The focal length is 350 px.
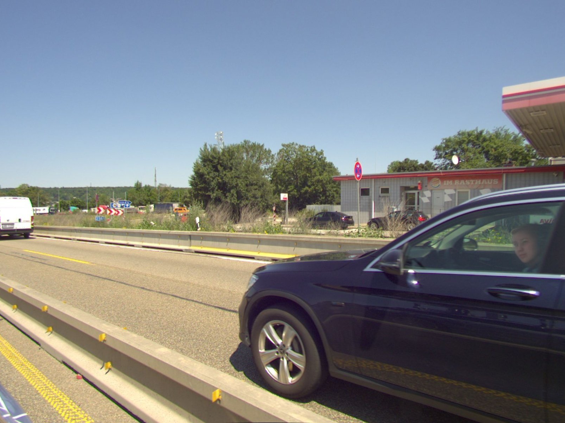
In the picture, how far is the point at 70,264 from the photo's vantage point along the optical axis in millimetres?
10962

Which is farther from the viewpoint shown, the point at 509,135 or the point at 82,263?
the point at 509,135

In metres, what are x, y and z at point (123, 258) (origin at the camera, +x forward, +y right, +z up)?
(12.36, -5.66, -1.64)

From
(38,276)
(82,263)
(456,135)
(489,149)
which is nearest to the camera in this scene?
(38,276)

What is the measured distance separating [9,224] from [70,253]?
11.4m

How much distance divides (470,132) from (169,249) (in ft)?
174

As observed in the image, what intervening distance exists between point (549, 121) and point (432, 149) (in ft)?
139

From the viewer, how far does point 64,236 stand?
22.7 metres

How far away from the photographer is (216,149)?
135 ft

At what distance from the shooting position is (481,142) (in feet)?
165

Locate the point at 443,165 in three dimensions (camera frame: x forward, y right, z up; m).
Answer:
(56.05, 25.11, 7.09)

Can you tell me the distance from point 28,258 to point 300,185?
5520 cm

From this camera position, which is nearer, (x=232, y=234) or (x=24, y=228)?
(x=232, y=234)

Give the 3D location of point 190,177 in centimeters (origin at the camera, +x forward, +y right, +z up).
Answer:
(3990, -1052, 380)

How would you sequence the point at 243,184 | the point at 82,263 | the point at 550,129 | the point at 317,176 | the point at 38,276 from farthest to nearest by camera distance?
the point at 317,176 → the point at 243,184 → the point at 550,129 → the point at 82,263 → the point at 38,276

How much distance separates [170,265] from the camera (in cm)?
1038

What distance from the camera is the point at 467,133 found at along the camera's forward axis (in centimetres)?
5211

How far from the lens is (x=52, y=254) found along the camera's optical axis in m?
14.2

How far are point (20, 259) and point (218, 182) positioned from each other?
26.0 metres

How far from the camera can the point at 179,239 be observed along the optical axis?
14280mm

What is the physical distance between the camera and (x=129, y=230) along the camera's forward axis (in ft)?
58.0

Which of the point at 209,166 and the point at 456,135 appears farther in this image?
the point at 456,135

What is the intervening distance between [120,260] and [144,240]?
4107 millimetres
